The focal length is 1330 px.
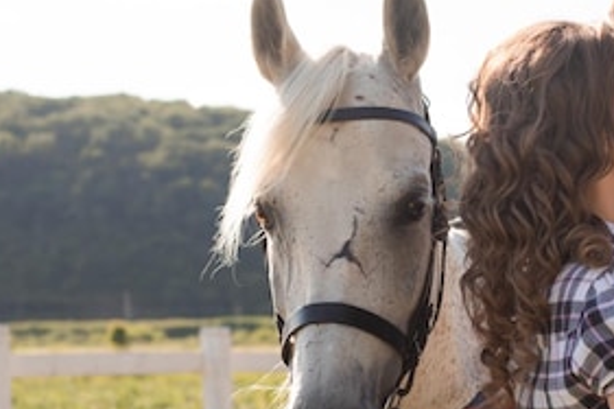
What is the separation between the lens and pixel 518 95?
1914 mm

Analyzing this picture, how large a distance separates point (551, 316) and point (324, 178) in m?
0.82

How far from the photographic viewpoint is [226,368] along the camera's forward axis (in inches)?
405

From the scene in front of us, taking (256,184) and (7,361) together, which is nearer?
(256,184)

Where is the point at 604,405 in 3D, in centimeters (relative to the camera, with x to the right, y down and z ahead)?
(40, 27, 177)

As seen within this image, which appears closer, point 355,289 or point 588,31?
point 588,31

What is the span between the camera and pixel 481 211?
1.92 meters

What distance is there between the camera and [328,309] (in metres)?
2.41

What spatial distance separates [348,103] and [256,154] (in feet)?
0.69

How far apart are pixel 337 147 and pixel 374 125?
11 centimetres

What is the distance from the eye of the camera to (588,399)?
1.77 m

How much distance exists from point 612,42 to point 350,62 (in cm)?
96

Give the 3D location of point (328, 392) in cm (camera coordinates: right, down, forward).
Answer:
(4, 33, 230)

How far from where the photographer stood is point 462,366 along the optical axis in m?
2.97

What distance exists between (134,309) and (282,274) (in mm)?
66107

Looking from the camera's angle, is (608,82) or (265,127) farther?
(265,127)

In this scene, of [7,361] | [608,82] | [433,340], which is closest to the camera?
[608,82]

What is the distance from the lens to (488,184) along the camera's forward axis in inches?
75.5

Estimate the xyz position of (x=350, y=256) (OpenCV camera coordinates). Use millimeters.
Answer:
(81, 97, 2465)

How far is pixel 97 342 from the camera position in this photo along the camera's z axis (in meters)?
42.2

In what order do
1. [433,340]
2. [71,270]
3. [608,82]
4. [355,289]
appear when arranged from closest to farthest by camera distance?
[608,82], [355,289], [433,340], [71,270]

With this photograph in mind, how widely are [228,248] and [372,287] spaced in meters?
0.45

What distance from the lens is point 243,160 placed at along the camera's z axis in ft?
9.14
